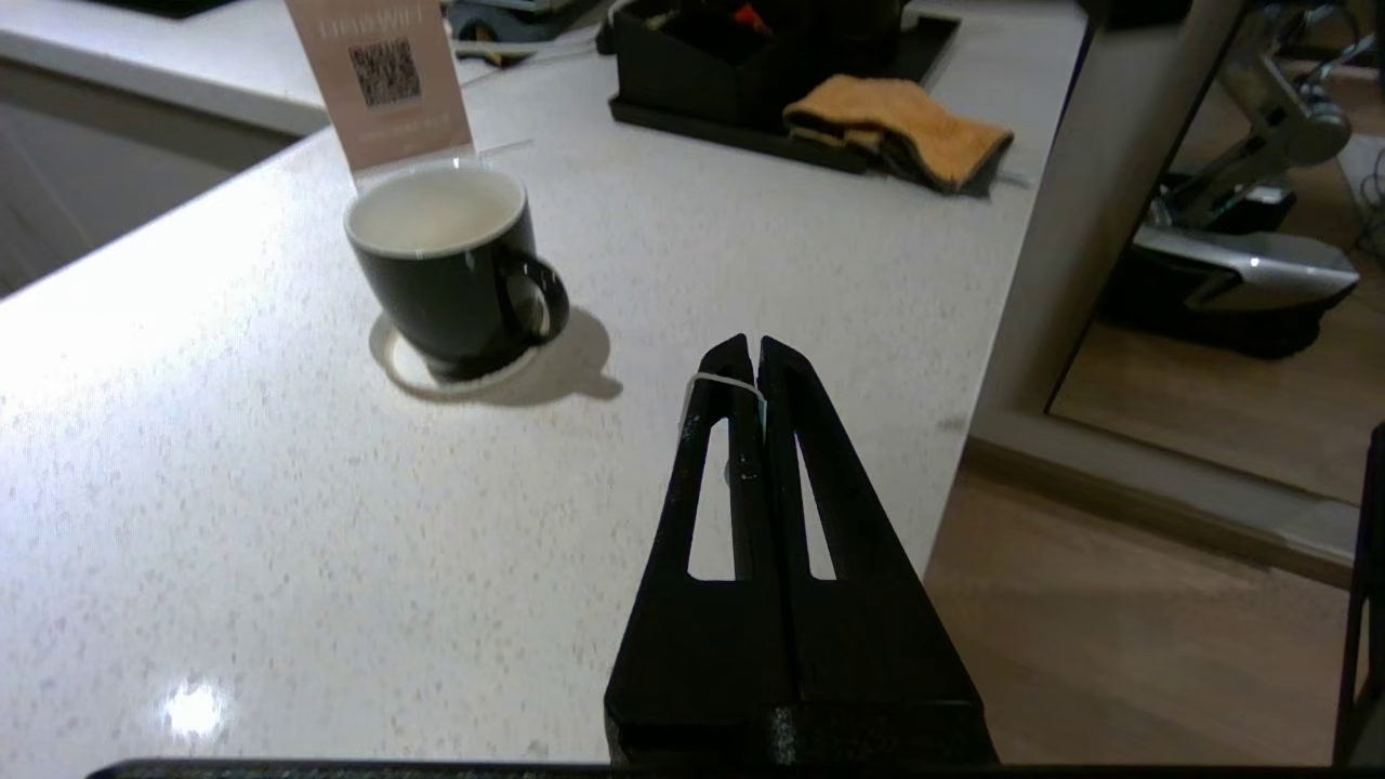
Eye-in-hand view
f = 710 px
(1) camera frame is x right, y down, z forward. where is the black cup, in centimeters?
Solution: [-14.2, -8.9, 39.3]
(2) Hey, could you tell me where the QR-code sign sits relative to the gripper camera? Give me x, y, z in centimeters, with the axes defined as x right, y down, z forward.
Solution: [-23.0, -23.4, 52.6]
